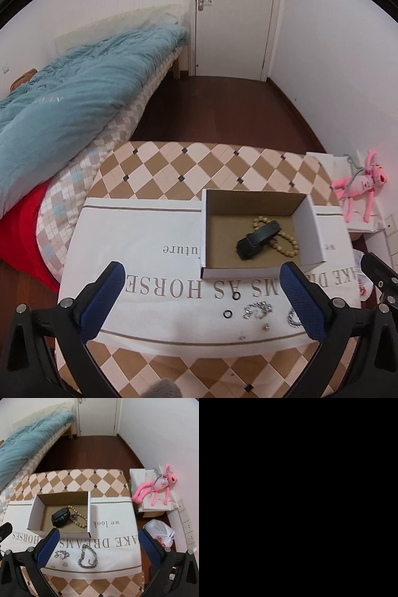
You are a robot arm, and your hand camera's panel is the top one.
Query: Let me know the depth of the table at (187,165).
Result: Approximately 40.2 cm
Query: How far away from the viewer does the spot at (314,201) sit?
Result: Approximately 35.5 cm
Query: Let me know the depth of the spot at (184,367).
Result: Approximately 18.7 cm
